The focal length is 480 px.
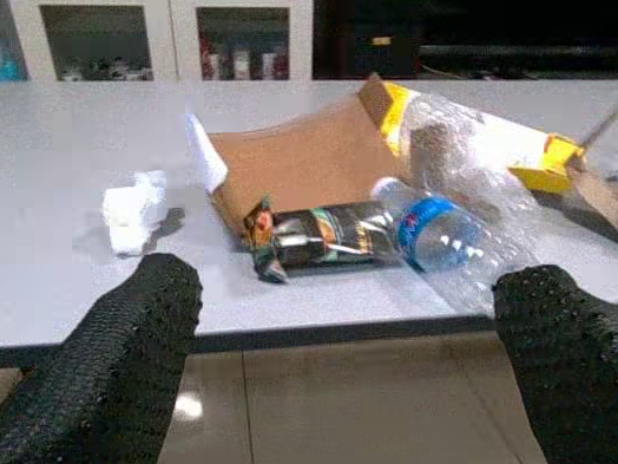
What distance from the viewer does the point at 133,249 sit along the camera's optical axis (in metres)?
0.32

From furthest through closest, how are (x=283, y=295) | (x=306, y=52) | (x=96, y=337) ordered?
(x=306, y=52), (x=283, y=295), (x=96, y=337)

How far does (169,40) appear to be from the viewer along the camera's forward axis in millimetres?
1147

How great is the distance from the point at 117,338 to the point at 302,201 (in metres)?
0.30

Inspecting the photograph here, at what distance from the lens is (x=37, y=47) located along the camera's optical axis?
1.11m

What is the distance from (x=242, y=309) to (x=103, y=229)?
0.13 m

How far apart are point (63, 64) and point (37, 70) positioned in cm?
5.9

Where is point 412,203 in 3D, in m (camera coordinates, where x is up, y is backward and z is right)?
(0.020, -0.329, 0.071)

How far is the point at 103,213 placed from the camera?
370mm

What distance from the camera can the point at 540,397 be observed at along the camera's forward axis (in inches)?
3.26

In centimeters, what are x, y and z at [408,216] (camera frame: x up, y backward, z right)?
(1.0, -31.9, 6.6)

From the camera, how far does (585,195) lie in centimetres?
36.7

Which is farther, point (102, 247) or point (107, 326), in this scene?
point (102, 247)

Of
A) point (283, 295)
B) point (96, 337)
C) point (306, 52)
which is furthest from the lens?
point (306, 52)

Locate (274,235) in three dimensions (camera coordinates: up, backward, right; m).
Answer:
(-0.002, -0.305, -0.023)

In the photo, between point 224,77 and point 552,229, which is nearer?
point 552,229

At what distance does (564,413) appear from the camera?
0.08 meters

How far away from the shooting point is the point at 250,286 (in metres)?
0.30

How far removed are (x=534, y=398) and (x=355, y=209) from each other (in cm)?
25.4

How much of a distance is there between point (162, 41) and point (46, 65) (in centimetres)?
27.4

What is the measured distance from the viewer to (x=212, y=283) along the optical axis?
30.3 cm

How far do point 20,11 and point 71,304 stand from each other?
108.1 cm

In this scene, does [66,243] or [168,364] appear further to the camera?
[66,243]
